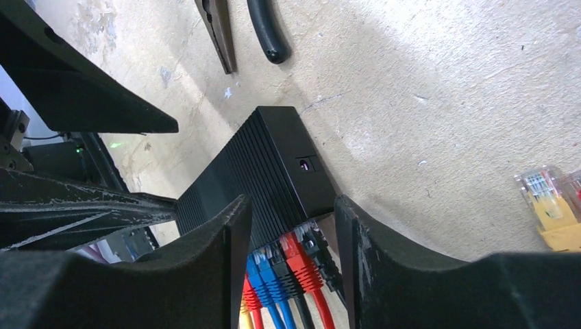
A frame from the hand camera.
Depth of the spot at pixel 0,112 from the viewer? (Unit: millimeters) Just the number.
168
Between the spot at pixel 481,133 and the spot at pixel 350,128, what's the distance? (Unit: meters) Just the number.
0.060
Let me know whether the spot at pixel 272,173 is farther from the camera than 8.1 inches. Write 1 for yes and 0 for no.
0
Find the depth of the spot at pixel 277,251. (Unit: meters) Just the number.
0.173
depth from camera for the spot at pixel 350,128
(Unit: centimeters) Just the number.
15.6
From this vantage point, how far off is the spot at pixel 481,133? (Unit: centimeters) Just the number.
11.9
